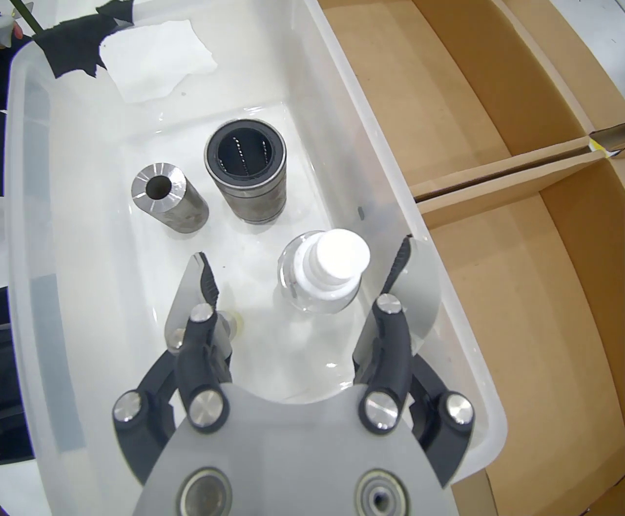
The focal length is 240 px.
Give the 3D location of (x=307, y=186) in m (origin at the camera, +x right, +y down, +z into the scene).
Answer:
(0.003, -0.056, 0.217)

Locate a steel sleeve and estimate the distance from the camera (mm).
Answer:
(169, 199), 157 mm

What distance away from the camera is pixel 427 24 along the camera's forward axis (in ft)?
0.889

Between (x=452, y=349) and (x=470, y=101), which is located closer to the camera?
(x=452, y=349)

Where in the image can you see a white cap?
(336, 264)

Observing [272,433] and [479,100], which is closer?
[272,433]

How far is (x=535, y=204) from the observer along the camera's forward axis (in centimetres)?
22.3

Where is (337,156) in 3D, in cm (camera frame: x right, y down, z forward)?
(2.4, -6.7, 17.0)

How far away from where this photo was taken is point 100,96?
6.67 inches

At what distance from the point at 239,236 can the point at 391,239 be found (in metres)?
0.130

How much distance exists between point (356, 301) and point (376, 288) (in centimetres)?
3.2

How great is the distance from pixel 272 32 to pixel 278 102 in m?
0.064

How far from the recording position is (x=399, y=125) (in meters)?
0.235

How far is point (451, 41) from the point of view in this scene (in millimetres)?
253

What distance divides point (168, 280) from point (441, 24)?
1.354 feet

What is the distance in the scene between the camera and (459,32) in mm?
242

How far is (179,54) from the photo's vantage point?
0.164m

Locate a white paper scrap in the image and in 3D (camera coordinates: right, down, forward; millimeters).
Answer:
(155, 59), at (-108, -137, 161)

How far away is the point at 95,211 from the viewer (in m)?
0.177

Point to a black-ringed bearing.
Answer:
[246,169]

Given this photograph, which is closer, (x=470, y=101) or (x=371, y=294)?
(x=371, y=294)
